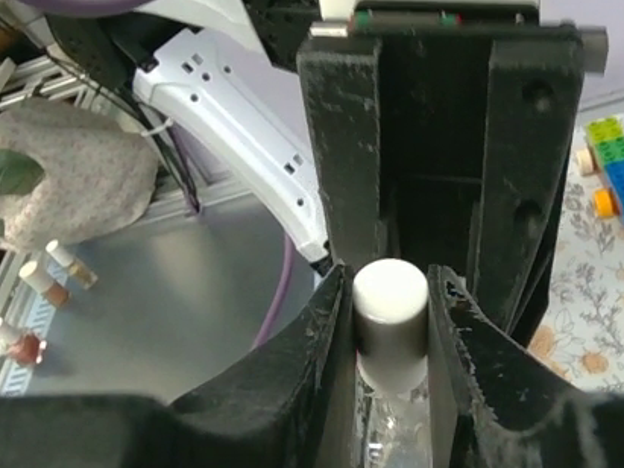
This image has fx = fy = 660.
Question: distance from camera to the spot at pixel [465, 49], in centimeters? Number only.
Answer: 16.1

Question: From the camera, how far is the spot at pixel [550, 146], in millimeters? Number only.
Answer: 155

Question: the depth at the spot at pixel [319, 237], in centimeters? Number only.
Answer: 50.6

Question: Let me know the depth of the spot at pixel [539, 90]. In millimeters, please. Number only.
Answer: 153

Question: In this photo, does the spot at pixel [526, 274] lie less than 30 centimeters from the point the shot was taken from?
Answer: Yes

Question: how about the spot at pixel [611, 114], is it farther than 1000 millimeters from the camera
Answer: No

